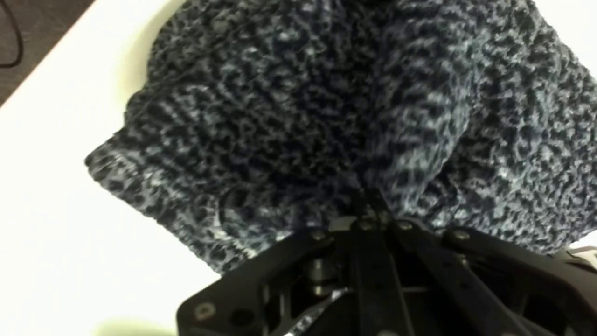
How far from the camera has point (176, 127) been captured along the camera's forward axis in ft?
0.632

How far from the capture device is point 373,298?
0.083 meters

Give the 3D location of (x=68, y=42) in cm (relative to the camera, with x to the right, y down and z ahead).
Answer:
(-19.4, -10.6, 28.7)

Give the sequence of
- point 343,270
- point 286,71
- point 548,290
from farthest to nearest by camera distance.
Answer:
point 286,71, point 343,270, point 548,290

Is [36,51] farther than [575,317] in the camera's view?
Yes

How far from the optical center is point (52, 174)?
344 millimetres

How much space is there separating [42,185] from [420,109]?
372 mm

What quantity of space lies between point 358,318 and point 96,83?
12.49 inches

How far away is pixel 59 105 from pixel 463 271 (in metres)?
0.352

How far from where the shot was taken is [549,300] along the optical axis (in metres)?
0.098

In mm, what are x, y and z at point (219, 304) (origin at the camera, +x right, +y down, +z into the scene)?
(-21, 35, 89)

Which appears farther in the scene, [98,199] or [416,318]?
[98,199]

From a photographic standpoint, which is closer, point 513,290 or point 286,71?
point 513,290

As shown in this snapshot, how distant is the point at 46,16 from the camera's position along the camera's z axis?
3.410 ft

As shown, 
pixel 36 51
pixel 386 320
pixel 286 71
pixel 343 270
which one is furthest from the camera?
pixel 36 51

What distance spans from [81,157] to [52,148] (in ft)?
0.088

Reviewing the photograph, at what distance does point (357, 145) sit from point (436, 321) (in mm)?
131

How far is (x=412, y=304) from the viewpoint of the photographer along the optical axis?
0.298 ft

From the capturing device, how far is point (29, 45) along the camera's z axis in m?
1.066

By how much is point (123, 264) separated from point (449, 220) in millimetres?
370

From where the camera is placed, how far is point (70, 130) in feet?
1.059

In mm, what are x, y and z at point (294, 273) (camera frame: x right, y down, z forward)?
(-2, 33, 107)

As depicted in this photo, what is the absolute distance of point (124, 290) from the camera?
0.423 meters
